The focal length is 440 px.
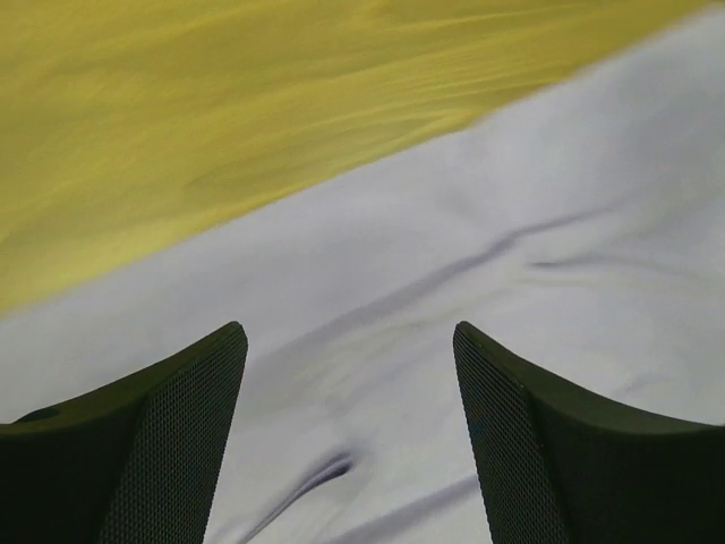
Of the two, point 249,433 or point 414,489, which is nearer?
point 249,433

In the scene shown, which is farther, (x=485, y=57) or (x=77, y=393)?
(x=485, y=57)

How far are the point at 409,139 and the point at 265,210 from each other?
0.101 meters

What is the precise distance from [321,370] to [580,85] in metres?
0.269

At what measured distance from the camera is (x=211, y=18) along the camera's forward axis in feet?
0.806

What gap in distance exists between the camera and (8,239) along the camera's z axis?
0.219 metres

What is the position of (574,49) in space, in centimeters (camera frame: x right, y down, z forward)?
(15.0, -16.4, 31.4)

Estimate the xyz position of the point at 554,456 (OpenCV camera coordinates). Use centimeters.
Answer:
(3.1, 2.9, 7.2)

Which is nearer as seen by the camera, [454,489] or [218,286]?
[218,286]

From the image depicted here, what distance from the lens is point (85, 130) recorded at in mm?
229

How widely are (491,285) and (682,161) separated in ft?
0.642

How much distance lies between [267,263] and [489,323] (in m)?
0.150

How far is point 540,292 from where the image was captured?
306 mm

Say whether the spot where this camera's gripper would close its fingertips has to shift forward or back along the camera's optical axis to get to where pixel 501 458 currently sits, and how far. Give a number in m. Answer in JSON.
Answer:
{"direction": "back", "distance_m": 0.050}

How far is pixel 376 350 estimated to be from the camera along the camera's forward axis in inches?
10.74

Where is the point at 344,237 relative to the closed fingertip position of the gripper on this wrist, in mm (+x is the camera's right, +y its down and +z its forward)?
(-7, -41, 118)

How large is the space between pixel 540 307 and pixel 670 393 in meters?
0.137

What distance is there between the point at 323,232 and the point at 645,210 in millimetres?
247

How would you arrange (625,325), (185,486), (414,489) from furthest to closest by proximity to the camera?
1. (625,325)
2. (414,489)
3. (185,486)

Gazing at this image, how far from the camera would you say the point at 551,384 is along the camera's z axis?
0.301ft

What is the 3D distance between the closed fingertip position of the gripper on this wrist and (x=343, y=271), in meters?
0.120

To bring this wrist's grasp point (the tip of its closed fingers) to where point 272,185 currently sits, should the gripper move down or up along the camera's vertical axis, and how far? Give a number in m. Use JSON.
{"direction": "up", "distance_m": 0.070}

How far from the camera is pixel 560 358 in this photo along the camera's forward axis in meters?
0.311

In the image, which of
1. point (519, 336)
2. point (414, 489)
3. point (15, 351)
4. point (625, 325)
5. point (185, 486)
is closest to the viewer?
point (185, 486)

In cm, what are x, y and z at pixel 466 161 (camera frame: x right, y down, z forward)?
(6.6, -7.7, 29.0)

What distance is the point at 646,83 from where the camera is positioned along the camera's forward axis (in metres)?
0.332

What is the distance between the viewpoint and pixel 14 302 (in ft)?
0.721
